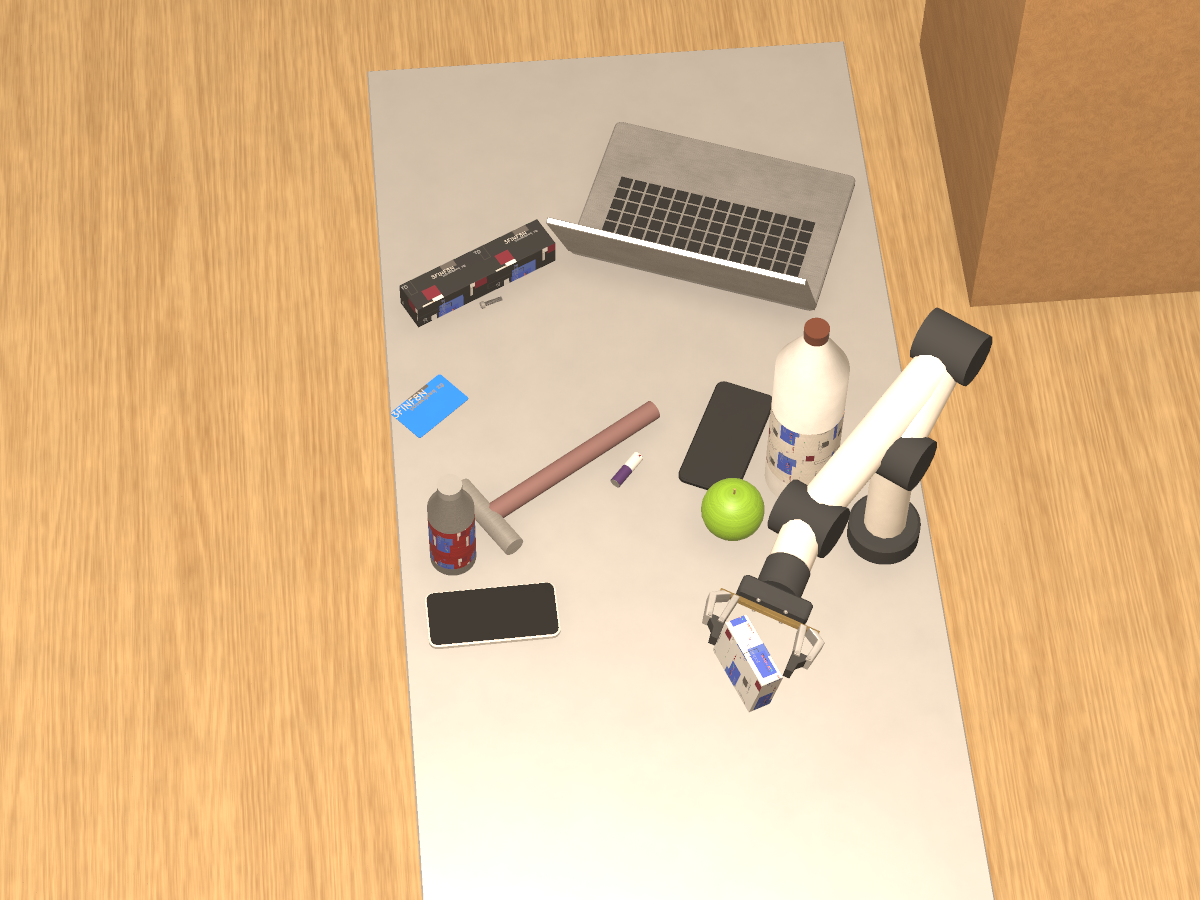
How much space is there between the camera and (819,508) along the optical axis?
145.20 inches

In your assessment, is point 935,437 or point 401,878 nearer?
point 401,878

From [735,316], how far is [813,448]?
1.057ft

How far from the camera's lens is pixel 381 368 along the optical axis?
16.404 ft

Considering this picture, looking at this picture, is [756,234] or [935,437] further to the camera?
[935,437]

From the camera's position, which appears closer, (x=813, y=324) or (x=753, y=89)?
(x=813, y=324)

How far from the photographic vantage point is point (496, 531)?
12.626 ft

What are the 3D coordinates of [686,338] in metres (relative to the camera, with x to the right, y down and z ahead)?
(0.110, -0.142, 4.040)

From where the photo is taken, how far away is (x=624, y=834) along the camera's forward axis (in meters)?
3.651

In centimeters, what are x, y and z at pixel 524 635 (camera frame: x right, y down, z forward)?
(-9.0, 22.2, 378.6)

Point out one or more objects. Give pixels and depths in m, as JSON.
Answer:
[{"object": "hammer", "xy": [552, 476], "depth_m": 3.894}, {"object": "bottle", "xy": [451, 527], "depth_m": 3.750}]

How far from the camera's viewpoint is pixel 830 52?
14.131 ft

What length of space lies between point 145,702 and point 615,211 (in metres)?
1.104

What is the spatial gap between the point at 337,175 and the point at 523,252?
1.212m

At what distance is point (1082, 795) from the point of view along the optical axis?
15.076 feet

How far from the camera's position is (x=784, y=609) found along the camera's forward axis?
3634mm

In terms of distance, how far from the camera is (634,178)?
416.8 centimetres

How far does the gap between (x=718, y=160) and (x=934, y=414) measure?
0.640 metres
